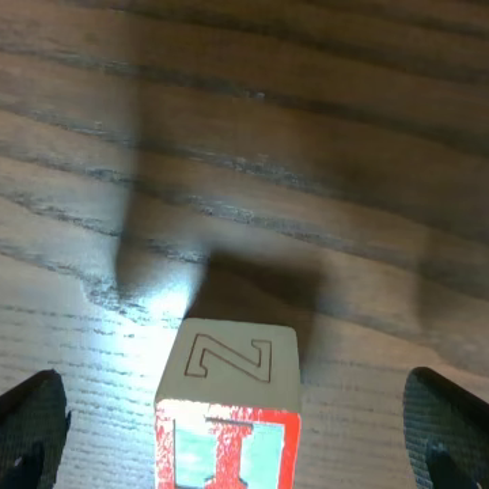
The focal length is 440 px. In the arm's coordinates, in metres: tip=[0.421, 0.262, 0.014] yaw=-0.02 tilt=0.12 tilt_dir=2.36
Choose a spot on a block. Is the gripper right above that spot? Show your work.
Block: pixel (227, 402)
Where the gripper would land: (227, 404)
Offset right in the picture ≈ 0.001 m
Offset up in the picture ≈ 0.005 m
Picture right, in the arm's axes = (cos(yaw), sin(yaw)) = (cos(-0.02), sin(-0.02)) = (1.000, -0.020)
Picture up, in the arm's axes = (-sin(yaw), cos(yaw)) = (0.020, 1.000)
Move = offset right * picture right + offset up * picture up = 0.001 * (1.000, -0.020) + 0.005 * (0.020, 1.000) = (0.001, 0.005) m
Goal = tip + move = (0.421, 0.262) + (0.001, 0.005) = (0.422, 0.267) m
Distance to move = sqrt(0.001^2 + 0.005^2) = 0.005 m
Lined up (within 0.02 m)? 0.005 < 0.02, so yes
